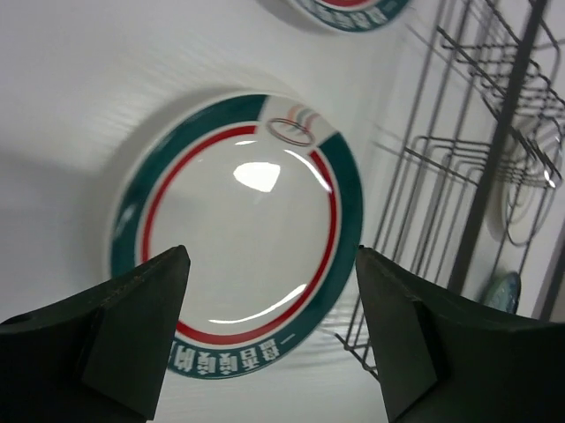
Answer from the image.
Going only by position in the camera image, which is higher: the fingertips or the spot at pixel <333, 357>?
the fingertips

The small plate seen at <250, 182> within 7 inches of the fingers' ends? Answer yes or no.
yes

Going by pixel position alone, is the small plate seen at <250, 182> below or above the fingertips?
above

